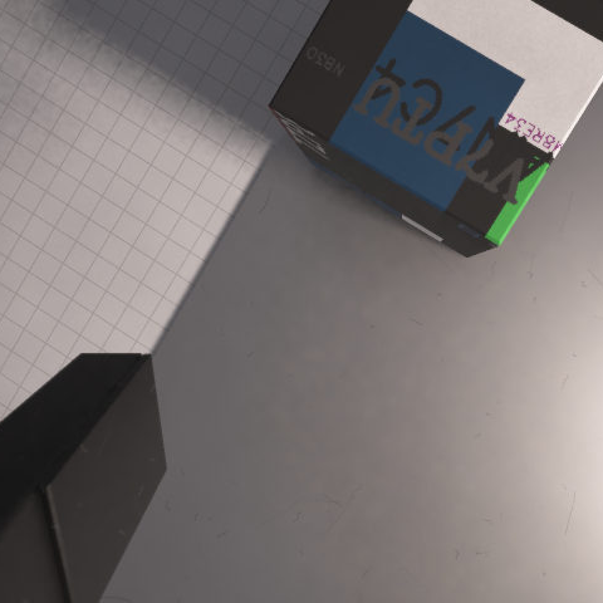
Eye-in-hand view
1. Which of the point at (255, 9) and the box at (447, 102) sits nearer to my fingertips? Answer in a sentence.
Looking at the point at (255, 9) and the box, the one closer to the robot's fingers is the box.
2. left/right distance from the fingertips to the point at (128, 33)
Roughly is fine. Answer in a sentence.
The side-to-side move that centers the gripper on the point at (128, 33) is 106 millimetres left.
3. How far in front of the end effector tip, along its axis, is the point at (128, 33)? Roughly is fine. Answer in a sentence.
The forward offset of the point at (128, 33) from the gripper's fingertips along the approach axis is 181 millimetres.
